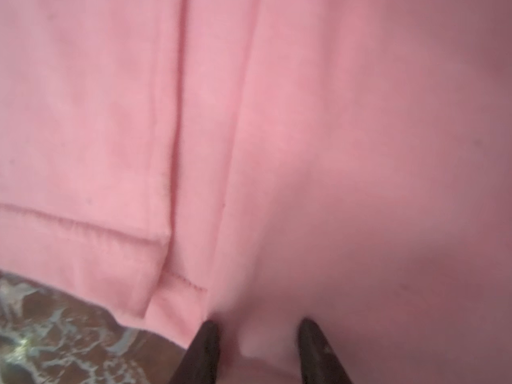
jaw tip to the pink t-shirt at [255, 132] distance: 6 cm
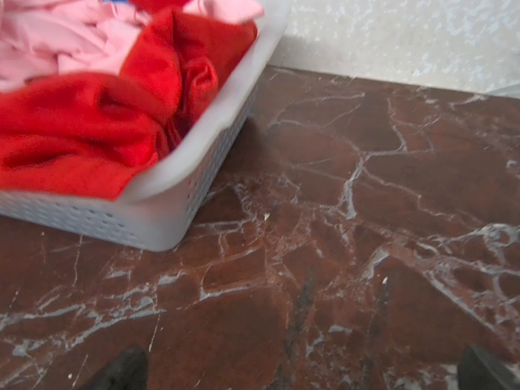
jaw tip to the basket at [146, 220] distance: 14 cm
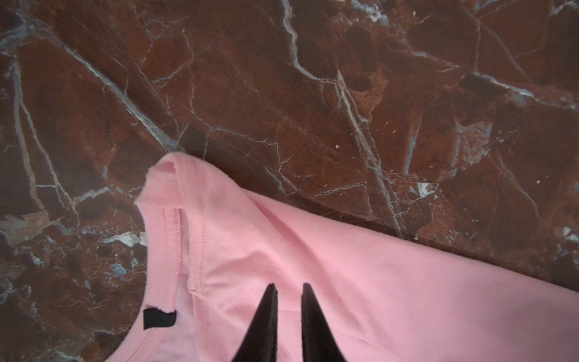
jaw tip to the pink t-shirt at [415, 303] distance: 11 cm
